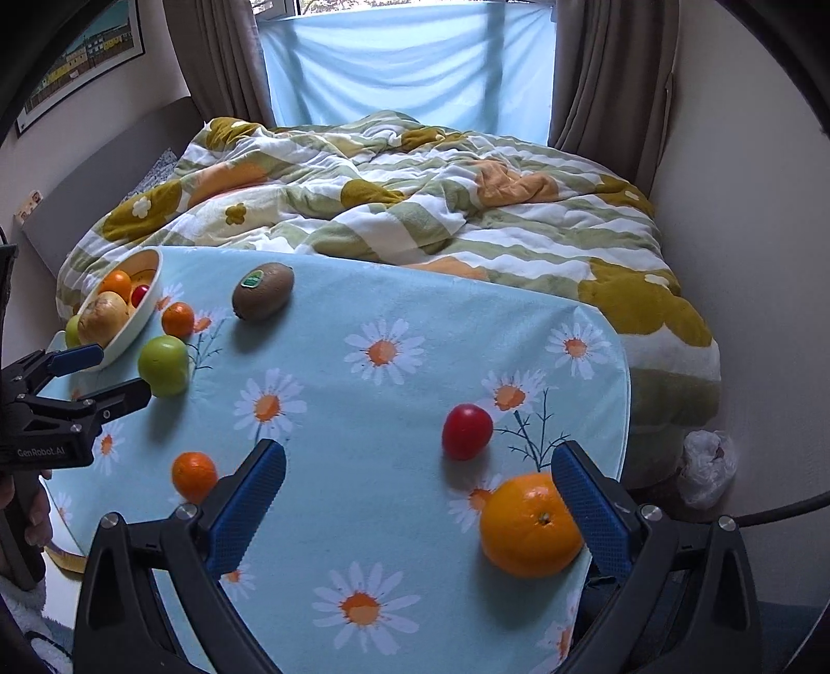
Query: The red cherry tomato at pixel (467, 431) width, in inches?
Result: 1.1 in
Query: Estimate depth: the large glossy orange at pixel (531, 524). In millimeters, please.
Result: 126 mm
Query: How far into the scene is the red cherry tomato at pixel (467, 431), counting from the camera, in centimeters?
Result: 18.1 cm
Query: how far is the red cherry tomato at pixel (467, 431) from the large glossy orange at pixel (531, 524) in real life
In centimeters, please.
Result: 6.9 cm
